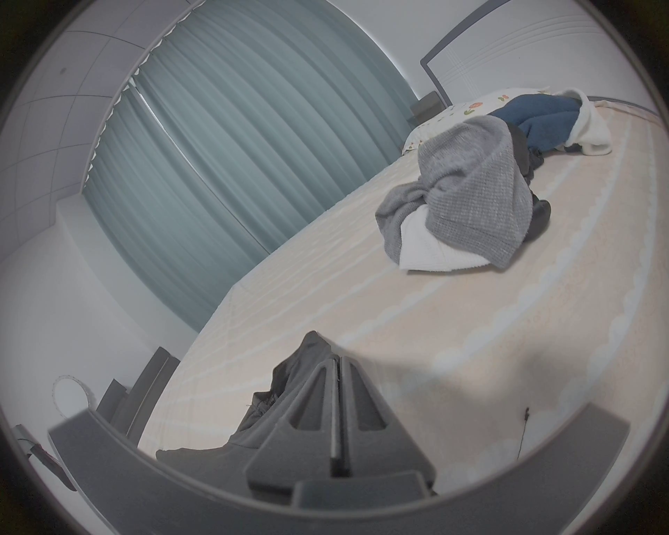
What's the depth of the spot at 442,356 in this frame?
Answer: 121 mm
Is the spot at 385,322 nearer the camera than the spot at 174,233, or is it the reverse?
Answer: The spot at 385,322
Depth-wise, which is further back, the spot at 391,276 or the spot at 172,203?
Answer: The spot at 172,203
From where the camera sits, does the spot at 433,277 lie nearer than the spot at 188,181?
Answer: Yep
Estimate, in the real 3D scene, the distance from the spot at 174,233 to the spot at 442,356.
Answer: 2096 mm
